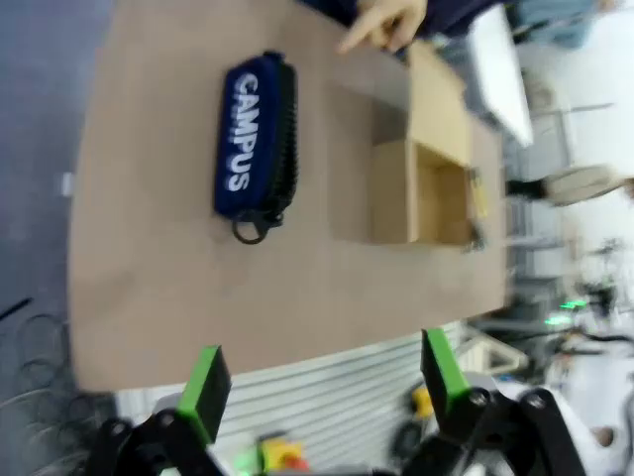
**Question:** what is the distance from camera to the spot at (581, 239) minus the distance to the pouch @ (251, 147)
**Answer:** 2.01 m

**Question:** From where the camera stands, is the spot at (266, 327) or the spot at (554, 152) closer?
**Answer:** the spot at (266, 327)

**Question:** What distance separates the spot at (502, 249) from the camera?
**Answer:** 1.09 m

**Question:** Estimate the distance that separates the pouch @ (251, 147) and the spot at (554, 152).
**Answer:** 4.31 m

